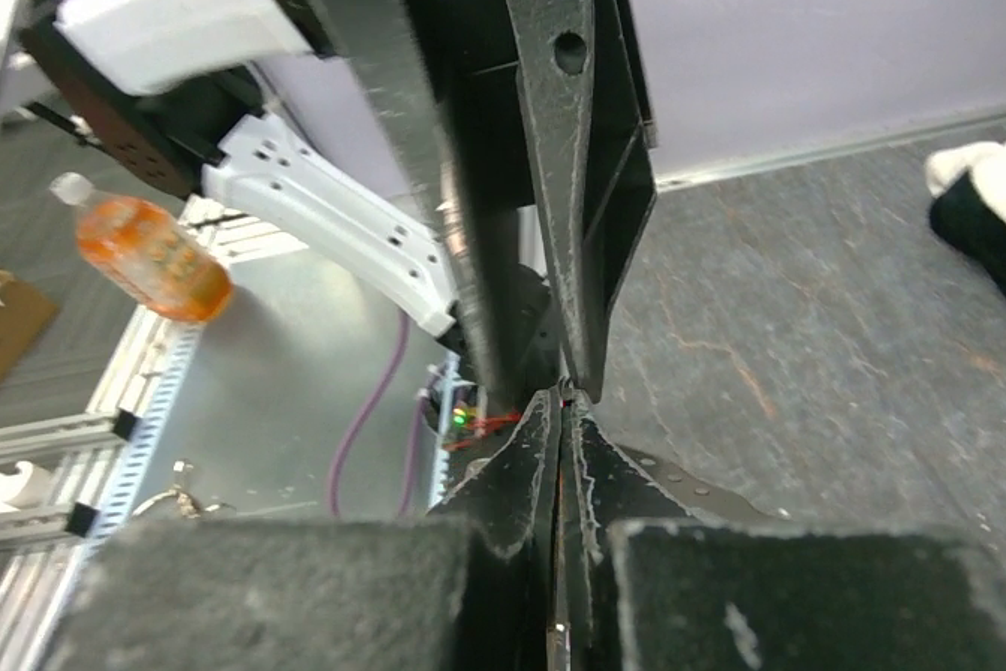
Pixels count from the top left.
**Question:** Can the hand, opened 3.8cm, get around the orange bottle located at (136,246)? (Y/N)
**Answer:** N

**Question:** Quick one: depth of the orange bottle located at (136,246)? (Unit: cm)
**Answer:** 68.2cm

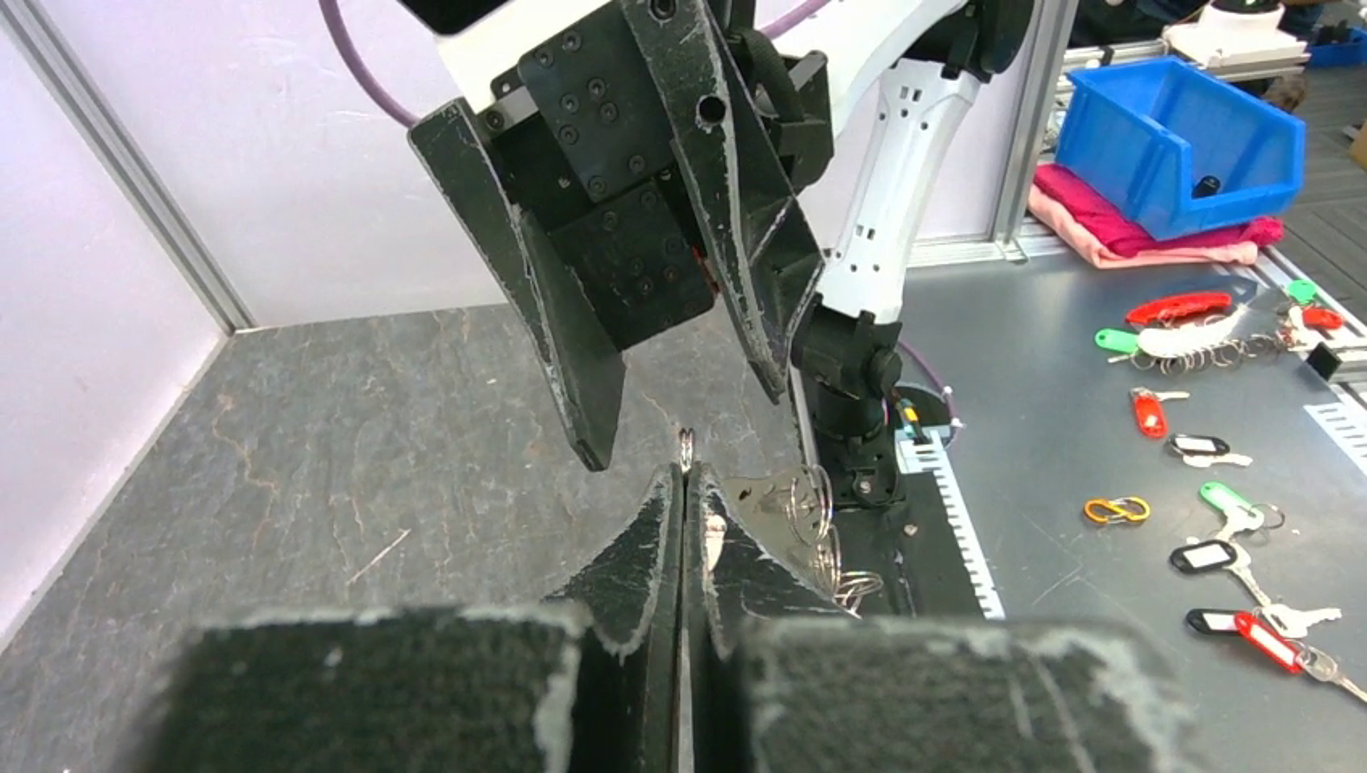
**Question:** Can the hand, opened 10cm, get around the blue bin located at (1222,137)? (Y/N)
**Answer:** N

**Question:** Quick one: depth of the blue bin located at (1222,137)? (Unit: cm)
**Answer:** 82.3cm

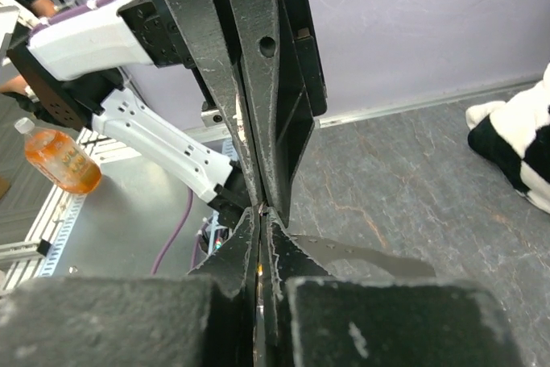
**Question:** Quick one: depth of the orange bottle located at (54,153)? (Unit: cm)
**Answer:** 71.4cm

